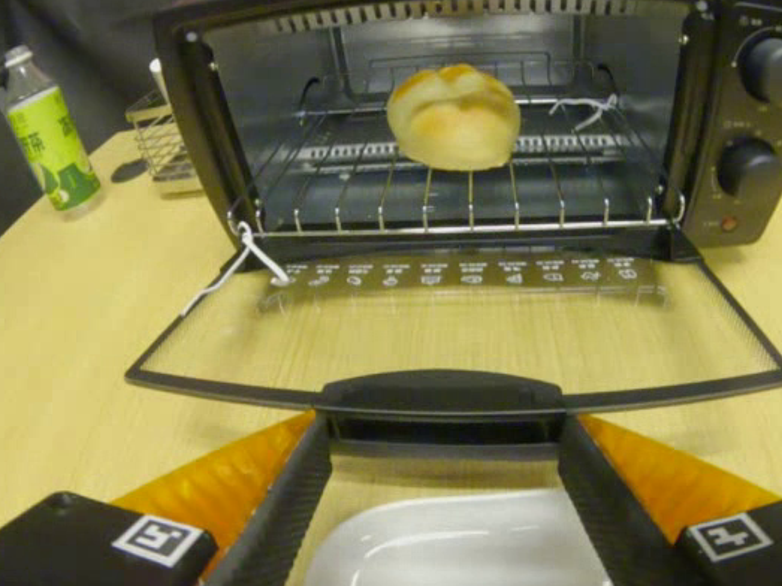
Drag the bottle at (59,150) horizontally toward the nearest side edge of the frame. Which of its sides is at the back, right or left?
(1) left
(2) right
(2) right

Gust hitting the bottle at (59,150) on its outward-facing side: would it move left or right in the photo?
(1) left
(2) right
(2) right

